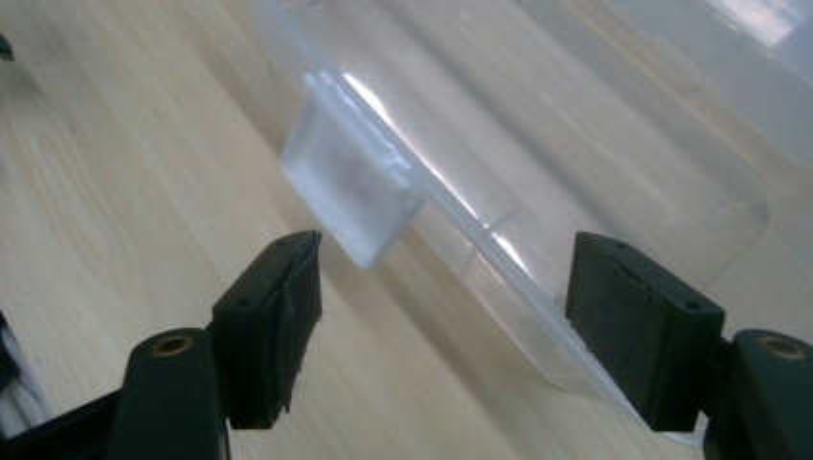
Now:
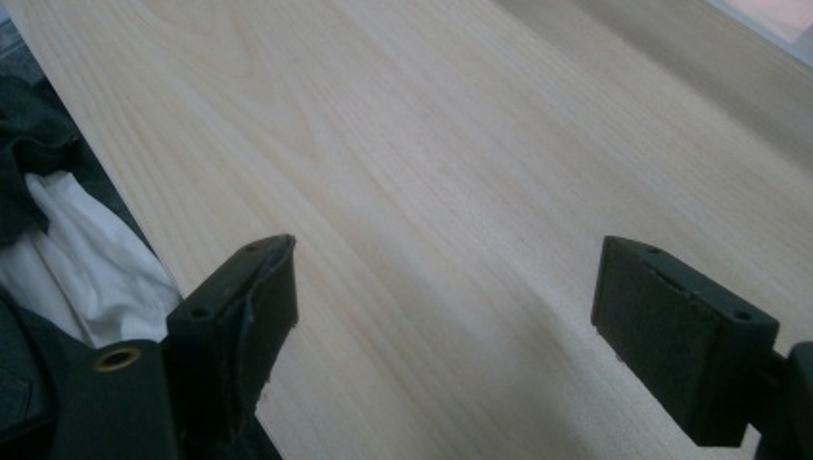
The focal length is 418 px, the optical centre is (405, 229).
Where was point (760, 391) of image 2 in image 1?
on the gripper
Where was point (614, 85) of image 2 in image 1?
[395, 348]
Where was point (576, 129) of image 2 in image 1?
[364, 383]
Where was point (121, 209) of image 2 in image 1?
hidden
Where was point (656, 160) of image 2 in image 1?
[411, 408]
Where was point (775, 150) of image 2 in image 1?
[485, 402]
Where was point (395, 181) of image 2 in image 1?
hidden
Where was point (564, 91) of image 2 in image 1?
[362, 351]
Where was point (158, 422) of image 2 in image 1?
on the gripper
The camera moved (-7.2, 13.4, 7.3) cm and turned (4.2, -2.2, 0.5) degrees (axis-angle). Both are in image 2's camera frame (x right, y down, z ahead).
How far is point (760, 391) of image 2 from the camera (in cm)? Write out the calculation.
Match in image 1: it moves with the camera, so can't triangulate
Depth ≈ 6.3 cm
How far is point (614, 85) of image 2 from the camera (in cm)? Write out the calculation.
Match in image 1: (395, 348)
Lens distortion: small
Without the rotation = (395, 348) rotated by (-4.2, 2.2, -0.5) degrees = (412, 382)
Disparity in y = 382 − 85 = 297 px
Pixels from centre = 382 − 229 = 153 px
Depth = (focal length × move down − pixels from centre × move ahead) / disparity = (418 × 13.4 − 153 × 7.3) / 297 = (5601.2 − 1116.9) / 297 = 4484.3 / 297 = 15.1 cm
